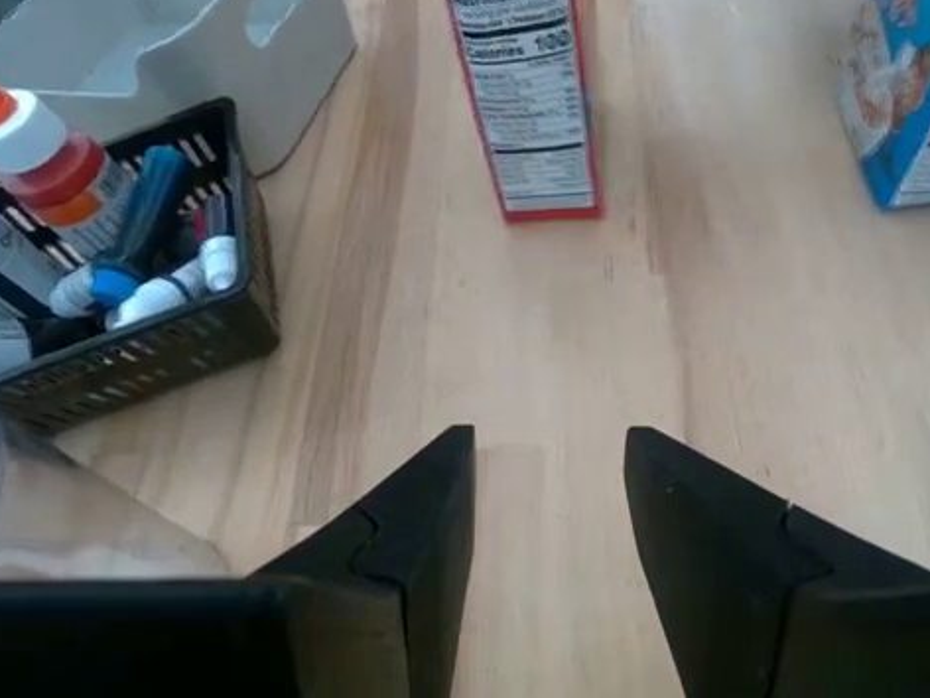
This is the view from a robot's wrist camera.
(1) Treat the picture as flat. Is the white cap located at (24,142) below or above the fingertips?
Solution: The white cap located at (24,142) appears above the fingertips in the picture.
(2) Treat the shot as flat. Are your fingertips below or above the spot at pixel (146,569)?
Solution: The fingertips appear above the spot at pixel (146,569) in the shot.
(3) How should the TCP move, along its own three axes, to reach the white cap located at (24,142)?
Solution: 17.1 cm to the left, 4.8 cm up and 12.9 cm forward from the fingertips.
